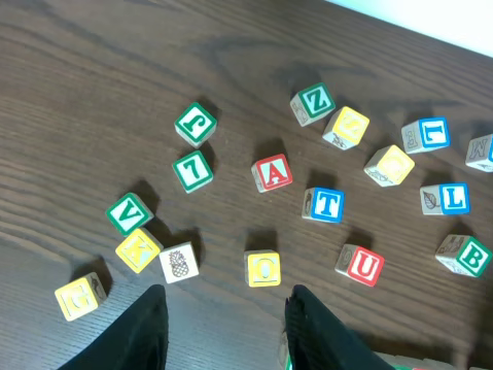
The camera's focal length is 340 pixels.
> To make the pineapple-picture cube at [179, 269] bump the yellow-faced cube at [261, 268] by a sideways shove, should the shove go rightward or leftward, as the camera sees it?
rightward
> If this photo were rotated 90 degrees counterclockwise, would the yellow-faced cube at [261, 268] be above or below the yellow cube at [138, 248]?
above
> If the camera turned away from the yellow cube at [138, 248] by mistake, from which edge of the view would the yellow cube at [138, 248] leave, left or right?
left
